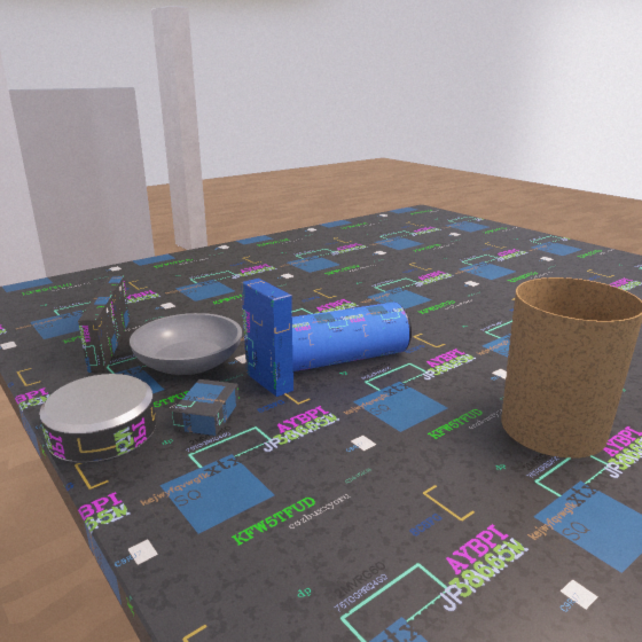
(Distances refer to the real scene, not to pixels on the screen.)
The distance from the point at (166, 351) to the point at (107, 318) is 6.8 cm.
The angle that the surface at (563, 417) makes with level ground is 88°.
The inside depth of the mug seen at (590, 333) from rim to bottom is 11.4 cm.
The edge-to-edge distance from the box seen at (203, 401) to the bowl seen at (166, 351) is 2.3 cm.
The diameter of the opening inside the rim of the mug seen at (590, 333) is 8.8 cm.
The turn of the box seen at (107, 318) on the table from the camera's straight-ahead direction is 6°.
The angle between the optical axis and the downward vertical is 66°.
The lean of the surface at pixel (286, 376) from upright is 0°.
